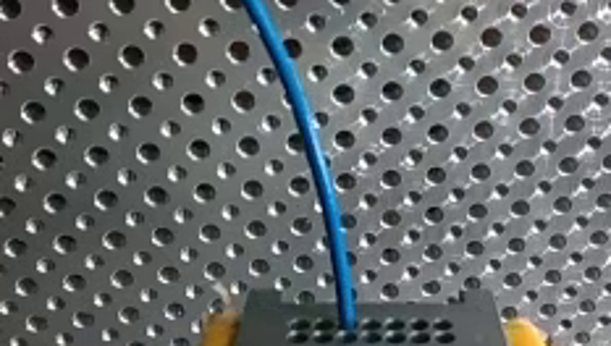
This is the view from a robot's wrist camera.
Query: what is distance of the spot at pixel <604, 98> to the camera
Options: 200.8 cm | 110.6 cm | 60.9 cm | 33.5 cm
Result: 33.5 cm
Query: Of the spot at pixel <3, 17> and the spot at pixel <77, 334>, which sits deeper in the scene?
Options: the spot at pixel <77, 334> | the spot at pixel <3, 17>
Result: the spot at pixel <77, 334>
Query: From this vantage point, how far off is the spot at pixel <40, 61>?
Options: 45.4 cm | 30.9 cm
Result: 30.9 cm
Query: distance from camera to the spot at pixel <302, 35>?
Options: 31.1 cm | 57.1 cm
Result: 31.1 cm
